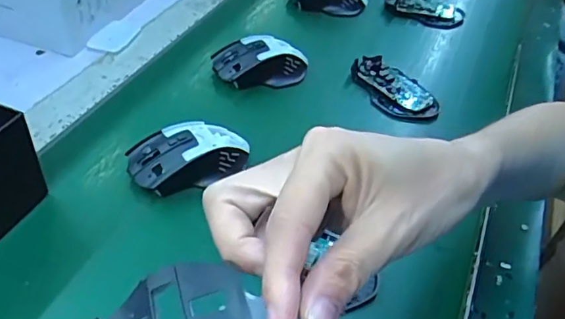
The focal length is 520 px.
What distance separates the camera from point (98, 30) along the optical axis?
0.645 m

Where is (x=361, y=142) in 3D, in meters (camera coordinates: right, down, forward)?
(0.031, -0.007, 0.205)

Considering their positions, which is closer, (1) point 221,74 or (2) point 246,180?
(2) point 246,180

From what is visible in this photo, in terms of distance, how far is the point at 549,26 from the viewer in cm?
77.2

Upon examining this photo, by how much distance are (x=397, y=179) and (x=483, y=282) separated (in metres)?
0.269

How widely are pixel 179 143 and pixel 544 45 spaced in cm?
56.8

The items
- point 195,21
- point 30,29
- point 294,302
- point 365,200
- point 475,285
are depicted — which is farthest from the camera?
point 195,21

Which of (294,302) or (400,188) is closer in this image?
(294,302)

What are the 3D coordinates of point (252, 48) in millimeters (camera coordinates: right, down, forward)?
(-35, -125, 602)

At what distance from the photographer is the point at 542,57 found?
0.761 meters

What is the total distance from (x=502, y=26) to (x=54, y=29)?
59.8cm

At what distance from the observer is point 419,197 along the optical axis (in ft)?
0.683

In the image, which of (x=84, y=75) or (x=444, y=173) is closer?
(x=444, y=173)

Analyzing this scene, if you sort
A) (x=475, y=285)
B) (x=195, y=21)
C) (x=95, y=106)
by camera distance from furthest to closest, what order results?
(x=195, y=21), (x=95, y=106), (x=475, y=285)

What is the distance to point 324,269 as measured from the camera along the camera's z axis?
0.185 metres

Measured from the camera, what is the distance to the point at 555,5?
2.684 feet

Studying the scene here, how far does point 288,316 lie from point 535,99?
70.8 centimetres

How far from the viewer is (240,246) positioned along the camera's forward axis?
196 millimetres

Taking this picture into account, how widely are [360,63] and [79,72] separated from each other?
1.091 feet

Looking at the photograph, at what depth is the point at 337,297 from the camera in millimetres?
182

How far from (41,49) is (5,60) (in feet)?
0.137

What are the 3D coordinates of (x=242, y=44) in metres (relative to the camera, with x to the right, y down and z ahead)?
(-0.047, -0.132, 0.612)

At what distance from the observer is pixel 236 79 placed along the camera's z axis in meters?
0.584
